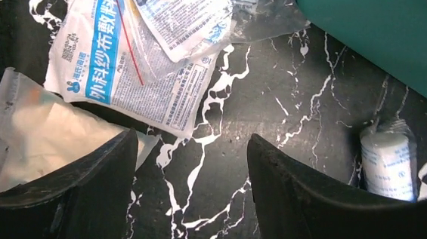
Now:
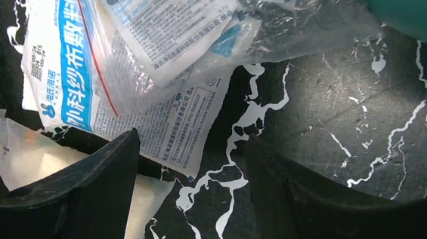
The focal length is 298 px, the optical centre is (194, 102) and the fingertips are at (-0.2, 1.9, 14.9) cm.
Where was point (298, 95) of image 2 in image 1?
[255, 68]
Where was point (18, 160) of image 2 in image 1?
[20, 114]
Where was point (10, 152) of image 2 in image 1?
[14, 106]
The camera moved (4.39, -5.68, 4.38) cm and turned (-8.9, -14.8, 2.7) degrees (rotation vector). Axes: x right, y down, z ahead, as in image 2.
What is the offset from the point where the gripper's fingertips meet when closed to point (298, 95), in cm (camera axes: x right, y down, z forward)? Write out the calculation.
Match in image 1: (255, 68)
Lens distortion: small
Corrected for the turn = (255, 68) rotated by (8.9, 14.8, -2.7) degrees = (342, 9)
Shift in y = 9 - 95 = -86 px
Pixels from centre = 9 - 102 = -93 px
Depth = (focal length * move down - pixels from centre * move ahead) / shift = (298 * (-5.68) - (-93) * 4.38) / (-86) = (-1692.64 - (-407.34)) / (-86) = -1285.3 / (-86) = 14.9 cm
Right of the camera = (x - centre x) * depth / focal length = (298 - 194) * 14.9 / 298 = 5.2 cm
Down from the camera = (y - centre y) * depth / focal length = (95 - 102) * 14.9 / 298 = -0.3 cm
From the fingertips = (right, down, depth) - fingertips = (5.2, -0.3, 14.9) - (-0.2, 1.9, 14.9) = (5.4, -2.2, 0.0) cm
Between the fingers? no
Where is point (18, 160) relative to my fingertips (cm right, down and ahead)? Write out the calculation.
Match in image 1: (20, 114)
Lens distortion: small
Corrected for the turn = (20, 114) rotated by (8.9, 14.8, -2.7) degrees = (111, 74)
Shift in x = 111 - 18 = 93 px
Pixels from centre = 111 - 194 = -83 px
Depth = (focal length * move right - pixels from centre * move ahead) / shift = (298 * 4.39 - (-83) * 4.38) / 93 = (1308.22 - (-363.54)) / 93 = 1671.76 / 93 = 18.0 cm
Right of the camera ≈ -10.8 cm
Down from the camera ≈ 3.6 cm
From the fingertips = (right, down, depth) - fingertips = (-10.8, 3.6, 18.0) - (-0.2, 1.9, 14.9) = (-10.6, 1.7, 3.1) cm
Between the fingers? no
